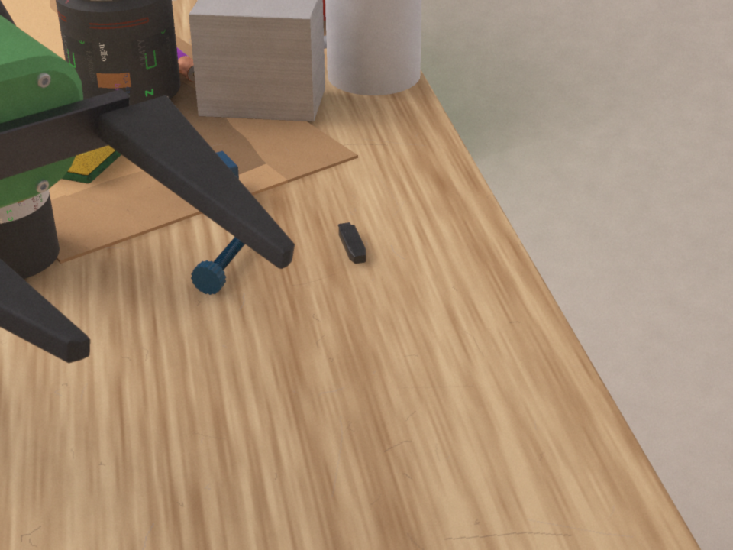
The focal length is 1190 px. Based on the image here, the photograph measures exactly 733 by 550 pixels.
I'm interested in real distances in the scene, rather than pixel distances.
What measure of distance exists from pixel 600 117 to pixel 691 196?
373 millimetres

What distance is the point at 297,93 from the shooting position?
854mm

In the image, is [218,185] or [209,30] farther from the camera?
[209,30]

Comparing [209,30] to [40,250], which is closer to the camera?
[40,250]

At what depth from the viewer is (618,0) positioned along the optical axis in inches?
128.12

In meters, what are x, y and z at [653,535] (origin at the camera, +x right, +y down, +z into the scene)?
(0.128, 0.116, 0.533)

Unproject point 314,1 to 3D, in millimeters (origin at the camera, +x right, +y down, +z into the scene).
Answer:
(-37, -194, 847)

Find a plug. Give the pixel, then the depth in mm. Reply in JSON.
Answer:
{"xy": [352, 243], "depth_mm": 720}

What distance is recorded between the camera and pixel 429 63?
2921 millimetres

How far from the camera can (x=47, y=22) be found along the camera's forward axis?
1024 mm

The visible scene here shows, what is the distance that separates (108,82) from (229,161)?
0.14 meters

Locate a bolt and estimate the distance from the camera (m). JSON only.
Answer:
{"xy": [214, 271], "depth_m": 0.680}

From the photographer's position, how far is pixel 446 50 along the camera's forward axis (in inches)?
117.65

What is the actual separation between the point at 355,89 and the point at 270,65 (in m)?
0.09

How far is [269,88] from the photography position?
85.4 cm

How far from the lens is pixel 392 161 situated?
82.0 centimetres

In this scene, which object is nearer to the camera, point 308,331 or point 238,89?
point 308,331

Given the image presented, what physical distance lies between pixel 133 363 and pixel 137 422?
0.05m

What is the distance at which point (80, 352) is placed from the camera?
1.059ft
